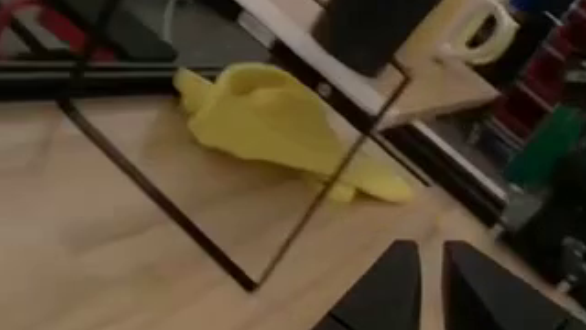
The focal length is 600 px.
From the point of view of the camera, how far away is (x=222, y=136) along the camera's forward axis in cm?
51.3

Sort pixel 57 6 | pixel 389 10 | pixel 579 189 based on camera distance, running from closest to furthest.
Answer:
pixel 389 10 → pixel 579 189 → pixel 57 6

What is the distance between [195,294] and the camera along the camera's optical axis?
0.374m

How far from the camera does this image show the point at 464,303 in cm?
8.3

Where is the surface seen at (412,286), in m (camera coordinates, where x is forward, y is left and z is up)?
(0.082, -0.017, -0.017)

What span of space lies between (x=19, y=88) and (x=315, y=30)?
207 mm

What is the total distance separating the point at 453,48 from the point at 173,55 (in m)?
1.507

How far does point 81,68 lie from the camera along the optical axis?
46.5cm

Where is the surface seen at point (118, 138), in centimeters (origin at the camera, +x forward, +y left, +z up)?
(46.5, 12.7, 2.0)

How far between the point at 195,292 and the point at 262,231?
101 millimetres

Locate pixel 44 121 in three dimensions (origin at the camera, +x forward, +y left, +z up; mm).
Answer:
(436, 168, 29)

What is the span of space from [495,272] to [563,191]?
0.691m

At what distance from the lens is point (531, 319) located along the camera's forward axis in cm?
6.9

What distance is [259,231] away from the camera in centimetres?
46.2

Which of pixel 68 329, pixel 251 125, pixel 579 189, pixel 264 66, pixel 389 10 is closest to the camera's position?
pixel 68 329

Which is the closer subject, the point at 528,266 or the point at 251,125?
the point at 251,125

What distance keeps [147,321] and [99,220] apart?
0.079m

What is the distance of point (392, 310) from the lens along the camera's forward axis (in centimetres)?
7.4

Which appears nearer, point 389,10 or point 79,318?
point 79,318

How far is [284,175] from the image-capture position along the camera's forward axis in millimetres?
559

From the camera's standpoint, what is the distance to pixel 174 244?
40.1 cm

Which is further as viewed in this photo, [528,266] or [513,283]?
[528,266]

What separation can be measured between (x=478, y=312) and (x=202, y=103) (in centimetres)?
46.1
